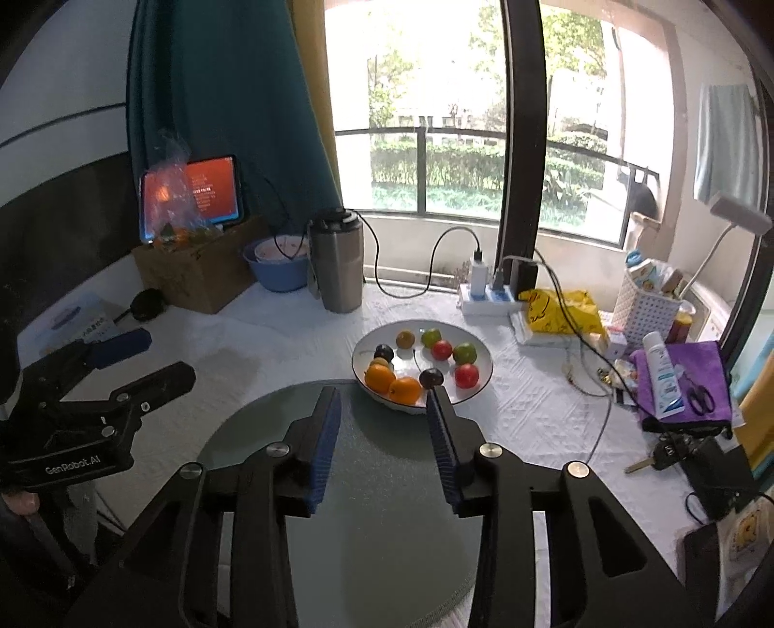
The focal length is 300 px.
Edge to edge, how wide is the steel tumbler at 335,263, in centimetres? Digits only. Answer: 8.9
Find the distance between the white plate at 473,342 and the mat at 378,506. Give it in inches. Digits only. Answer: 10.0
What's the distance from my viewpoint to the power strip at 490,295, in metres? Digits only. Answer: 0.510
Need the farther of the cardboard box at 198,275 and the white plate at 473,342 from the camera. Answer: cardboard box
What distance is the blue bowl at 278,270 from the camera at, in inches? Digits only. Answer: 20.9
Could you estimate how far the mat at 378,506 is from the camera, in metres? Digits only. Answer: 0.231
